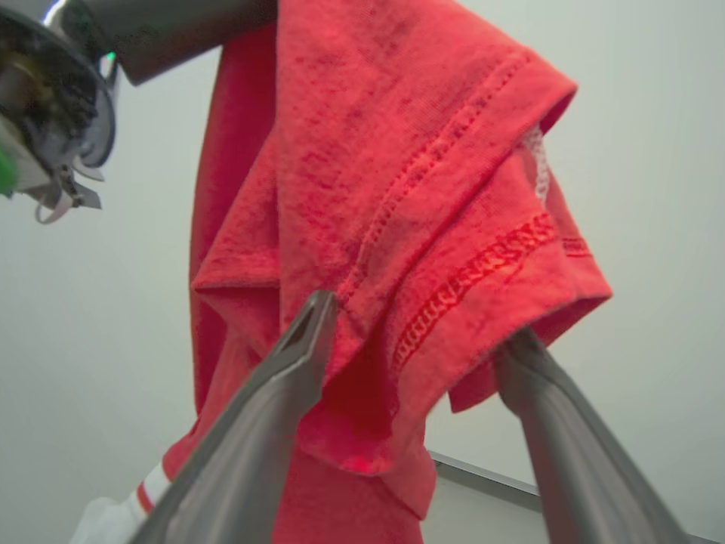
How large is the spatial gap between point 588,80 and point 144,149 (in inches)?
27.55

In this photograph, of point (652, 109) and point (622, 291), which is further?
point (622, 291)

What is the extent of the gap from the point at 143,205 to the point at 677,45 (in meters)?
0.827

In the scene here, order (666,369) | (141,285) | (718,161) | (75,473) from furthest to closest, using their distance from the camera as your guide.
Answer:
1. (75,473)
2. (141,285)
3. (666,369)
4. (718,161)

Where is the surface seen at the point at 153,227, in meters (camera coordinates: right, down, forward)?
(-0.345, -0.075, 0.646)

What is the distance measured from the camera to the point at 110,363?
70.6 cm

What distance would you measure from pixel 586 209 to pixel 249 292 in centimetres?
55.5

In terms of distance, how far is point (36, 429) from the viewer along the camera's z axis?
0.753 m

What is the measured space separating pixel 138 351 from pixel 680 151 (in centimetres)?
90.8

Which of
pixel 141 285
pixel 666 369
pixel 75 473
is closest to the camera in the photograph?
pixel 666 369

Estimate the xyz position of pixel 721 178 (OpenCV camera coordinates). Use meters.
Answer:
(0.476, -0.124, 0.438)

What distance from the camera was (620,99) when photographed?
0.474 metres

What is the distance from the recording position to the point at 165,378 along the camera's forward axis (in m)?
0.672

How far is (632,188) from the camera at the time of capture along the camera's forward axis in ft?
1.616

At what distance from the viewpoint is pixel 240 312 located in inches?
5.38

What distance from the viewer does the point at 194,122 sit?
24.29 inches

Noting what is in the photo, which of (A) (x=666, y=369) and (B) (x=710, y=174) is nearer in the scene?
(B) (x=710, y=174)

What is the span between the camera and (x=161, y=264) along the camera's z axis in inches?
25.49

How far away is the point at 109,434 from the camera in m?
0.720

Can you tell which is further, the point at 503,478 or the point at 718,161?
the point at 503,478

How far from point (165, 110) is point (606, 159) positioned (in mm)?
686

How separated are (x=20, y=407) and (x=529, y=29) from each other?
3.690ft

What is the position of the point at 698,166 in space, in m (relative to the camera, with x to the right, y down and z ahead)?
(0.451, -0.142, 0.447)
